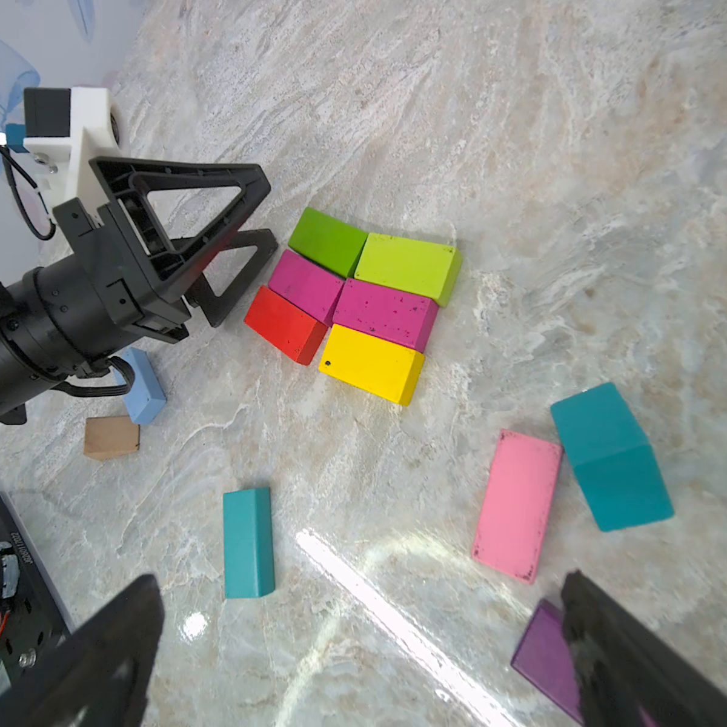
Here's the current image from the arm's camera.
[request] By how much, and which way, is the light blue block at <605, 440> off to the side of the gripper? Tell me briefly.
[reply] Maybe 9.9 centimeters right.
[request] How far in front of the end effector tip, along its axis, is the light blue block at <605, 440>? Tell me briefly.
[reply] Looks like 7.8 centimeters.
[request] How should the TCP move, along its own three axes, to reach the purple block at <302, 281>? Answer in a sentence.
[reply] Head 4.7 centimeters left, 1.0 centimeters up and 21.0 centimeters forward.
